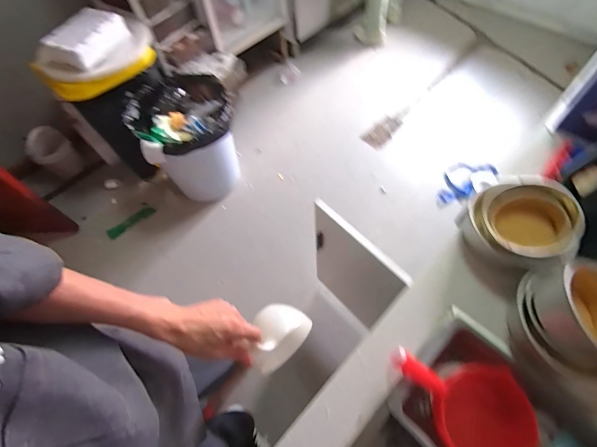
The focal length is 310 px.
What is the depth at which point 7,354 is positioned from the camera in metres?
0.21

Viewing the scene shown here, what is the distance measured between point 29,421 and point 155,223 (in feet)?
5.64

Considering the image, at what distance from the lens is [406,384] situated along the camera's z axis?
0.61 meters

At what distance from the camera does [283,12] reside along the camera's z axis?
221.1 cm

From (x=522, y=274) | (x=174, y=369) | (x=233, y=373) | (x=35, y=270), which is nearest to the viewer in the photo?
(x=35, y=270)

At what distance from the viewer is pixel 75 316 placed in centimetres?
37.5

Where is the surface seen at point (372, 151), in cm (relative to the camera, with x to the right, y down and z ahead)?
(46.3, -44.6, 195.6)

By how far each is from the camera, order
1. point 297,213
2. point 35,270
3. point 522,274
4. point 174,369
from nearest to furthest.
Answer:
point 35,270 < point 174,369 < point 522,274 < point 297,213

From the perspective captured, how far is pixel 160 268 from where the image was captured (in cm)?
173.1

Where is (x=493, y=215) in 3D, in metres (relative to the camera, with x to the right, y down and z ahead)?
(0.437, -0.018, 0.706)

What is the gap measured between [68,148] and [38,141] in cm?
26.1

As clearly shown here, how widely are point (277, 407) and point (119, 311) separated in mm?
1318

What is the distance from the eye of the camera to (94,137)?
2.11 metres

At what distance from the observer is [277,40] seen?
89.78 inches

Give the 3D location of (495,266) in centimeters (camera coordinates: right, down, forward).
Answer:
(43.3, 9.4, 69.1)

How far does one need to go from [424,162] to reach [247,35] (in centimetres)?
140.5

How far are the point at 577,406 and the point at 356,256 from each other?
1052 mm

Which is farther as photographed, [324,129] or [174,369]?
[324,129]

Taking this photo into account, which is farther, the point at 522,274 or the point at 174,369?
the point at 522,274

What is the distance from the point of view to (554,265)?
0.60 m

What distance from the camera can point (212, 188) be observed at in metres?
1.89

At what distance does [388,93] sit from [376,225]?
99.2cm

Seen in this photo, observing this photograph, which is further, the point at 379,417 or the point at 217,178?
the point at 217,178
